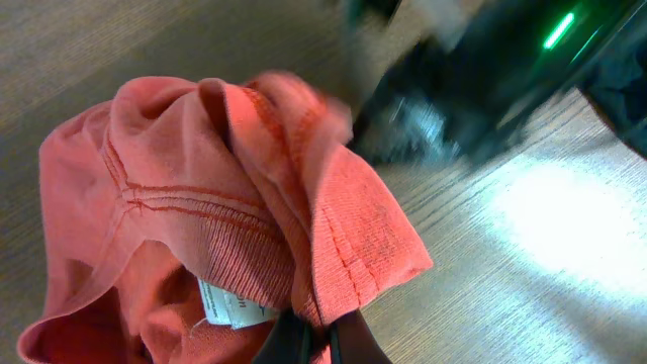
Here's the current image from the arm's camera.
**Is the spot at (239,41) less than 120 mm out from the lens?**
No.

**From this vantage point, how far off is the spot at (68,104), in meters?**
About 0.265 m.

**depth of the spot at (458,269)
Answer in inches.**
About 11.6 in.

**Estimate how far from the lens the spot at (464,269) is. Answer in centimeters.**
About 29.4 cm.

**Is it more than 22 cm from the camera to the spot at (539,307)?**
Yes.

